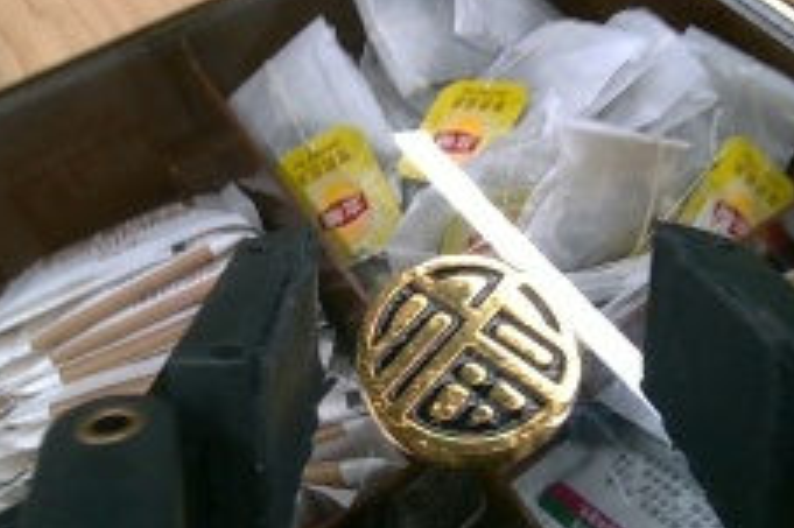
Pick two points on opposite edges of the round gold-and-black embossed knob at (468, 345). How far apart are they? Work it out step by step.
Real size ≈ 3.3 cm
Edge pixels: (468, 257), (468, 463)
Size in pixels = 463 − 257 = 206 px
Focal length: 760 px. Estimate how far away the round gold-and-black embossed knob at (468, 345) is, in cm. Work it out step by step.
Depth = focal length × real size ÷ size in pixels = 760 × 3.3 ÷ 206 = 12.2 cm
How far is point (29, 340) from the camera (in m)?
0.165
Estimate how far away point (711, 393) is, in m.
0.084
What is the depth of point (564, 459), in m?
0.166
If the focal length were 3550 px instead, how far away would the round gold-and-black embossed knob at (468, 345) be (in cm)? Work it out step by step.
Depth = focal length × real size ÷ size in pixels = 3550 × 3.3 ÷ 206 = 56.9 cm
